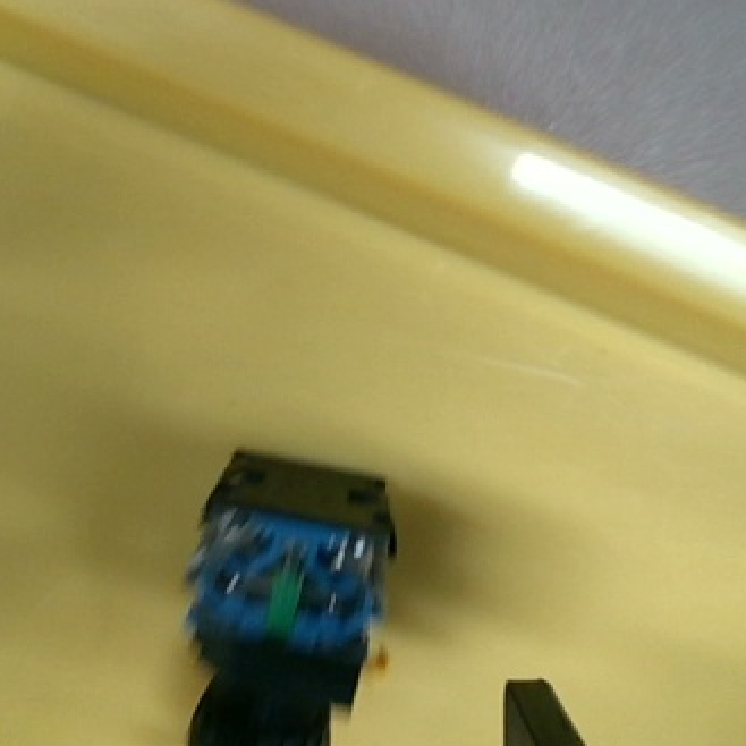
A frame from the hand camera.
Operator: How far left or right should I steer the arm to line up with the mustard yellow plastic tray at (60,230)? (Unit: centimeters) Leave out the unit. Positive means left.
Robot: 3.7
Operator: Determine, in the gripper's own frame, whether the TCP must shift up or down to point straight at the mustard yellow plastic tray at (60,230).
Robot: up
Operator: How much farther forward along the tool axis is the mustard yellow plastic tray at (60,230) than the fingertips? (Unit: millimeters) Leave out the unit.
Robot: 19
